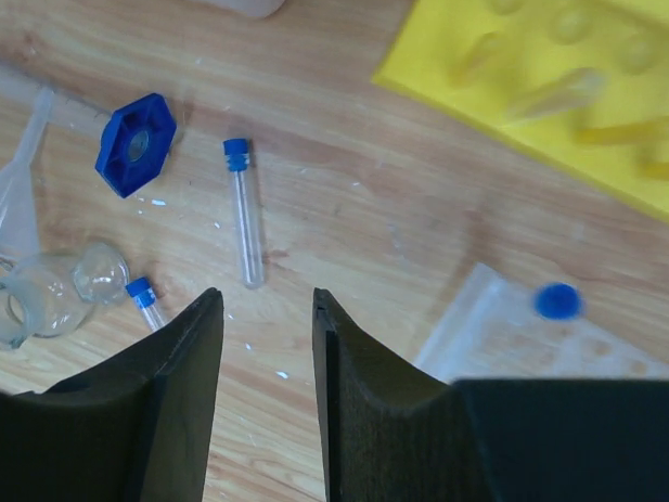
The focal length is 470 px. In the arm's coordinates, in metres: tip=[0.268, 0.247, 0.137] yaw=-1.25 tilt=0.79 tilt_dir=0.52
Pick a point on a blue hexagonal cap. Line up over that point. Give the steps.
Blue hexagonal cap: pixel (139, 132)
Going straight down, the gripper lands at: (317, 254)
Gap right in the picture ≈ -0.089 m
Gap up in the picture ≈ 0.065 m
Picture right, in the arm's axes = (cos(yaw), sin(yaw)) = (cos(-1.25), sin(-1.25)) = (0.315, -0.949)
Picture up, in the arm's axes = (-sin(yaw), cos(yaw)) = (0.949, 0.315)
Move = gap right × picture right + gap up × picture up = -0.089 × (0.315, -0.949) + 0.065 × (0.949, 0.315) = (0.034, 0.105) m
New position = tip + move = (0.268, 0.247) + (0.034, 0.105) = (0.302, 0.352) m
Distance to move = √(0.034² + 0.105²) = 0.110 m
Already lined up (within 0.02 m)? 0.110 ≥ 0.02, so no
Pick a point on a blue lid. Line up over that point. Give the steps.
Blue lid: pixel (234, 144)
Going straight down, the gripper lands at: (317, 254)
Gap right in the picture ≈ -0.043 m
Gap up in the picture ≈ 0.061 m
Picture right, in the arm's axes = (cos(yaw), sin(yaw)) = (cos(-1.25), sin(-1.25)) = (0.315, -0.949)
Picture up, in the arm's axes = (-sin(yaw), cos(yaw)) = (0.949, 0.315)
Move = gap right × picture right + gap up × picture up = -0.043 × (0.315, -0.949) + 0.061 × (0.949, 0.315) = (0.044, 0.060) m
New position = tip + move = (0.268, 0.247) + (0.044, 0.060) = (0.312, 0.307) m
Distance to move = √(0.044² + 0.060²) = 0.074 m
Already lined up (within 0.02 m)? 0.074 ≥ 0.02, so no
